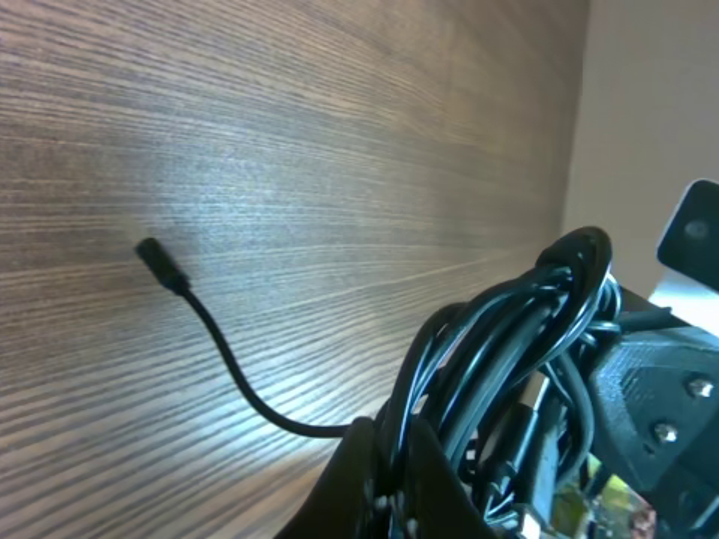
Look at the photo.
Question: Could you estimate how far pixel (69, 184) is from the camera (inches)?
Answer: ~7.7 in

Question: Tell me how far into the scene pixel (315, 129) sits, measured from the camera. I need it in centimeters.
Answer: ~29.7 cm

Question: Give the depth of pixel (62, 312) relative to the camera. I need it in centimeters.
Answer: ~20.0 cm

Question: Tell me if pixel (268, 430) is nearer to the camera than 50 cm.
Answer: yes

